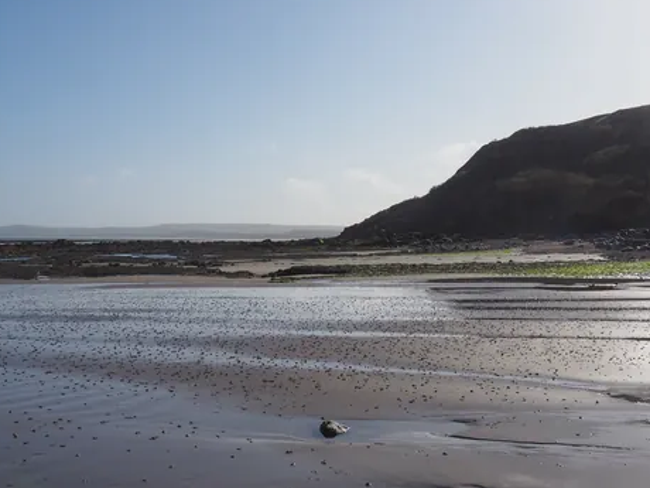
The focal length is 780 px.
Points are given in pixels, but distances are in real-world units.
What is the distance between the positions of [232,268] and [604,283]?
29.8m

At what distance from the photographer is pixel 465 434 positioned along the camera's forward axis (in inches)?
458

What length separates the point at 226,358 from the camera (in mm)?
19462

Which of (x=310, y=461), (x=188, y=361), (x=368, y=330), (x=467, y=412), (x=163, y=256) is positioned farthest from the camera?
(x=163, y=256)

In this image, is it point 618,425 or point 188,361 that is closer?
point 618,425

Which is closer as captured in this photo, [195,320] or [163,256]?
[195,320]

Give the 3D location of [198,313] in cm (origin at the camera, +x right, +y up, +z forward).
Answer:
(-480, -264, 3046)

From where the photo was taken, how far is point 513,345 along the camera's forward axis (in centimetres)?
2004

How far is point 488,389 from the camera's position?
1478 cm

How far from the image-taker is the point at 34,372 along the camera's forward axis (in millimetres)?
18220

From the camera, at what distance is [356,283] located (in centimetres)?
4411

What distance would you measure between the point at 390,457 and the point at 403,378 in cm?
571

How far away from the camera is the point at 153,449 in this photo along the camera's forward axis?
38.0 feet

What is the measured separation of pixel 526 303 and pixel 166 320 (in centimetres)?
1377

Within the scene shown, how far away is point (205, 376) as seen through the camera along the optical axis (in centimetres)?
1719

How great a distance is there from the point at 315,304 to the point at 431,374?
16302mm

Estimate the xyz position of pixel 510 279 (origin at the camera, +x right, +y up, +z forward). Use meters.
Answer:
(10.35, -1.98, 43.16)

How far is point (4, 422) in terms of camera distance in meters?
13.5

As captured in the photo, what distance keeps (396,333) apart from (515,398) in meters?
9.41

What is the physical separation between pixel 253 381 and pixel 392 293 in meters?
21.3

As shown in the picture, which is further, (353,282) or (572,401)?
(353,282)

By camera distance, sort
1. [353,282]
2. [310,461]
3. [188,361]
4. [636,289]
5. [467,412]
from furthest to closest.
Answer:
[353,282]
[636,289]
[188,361]
[467,412]
[310,461]

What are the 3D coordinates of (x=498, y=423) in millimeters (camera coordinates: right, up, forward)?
(2717, -2816, 12215)
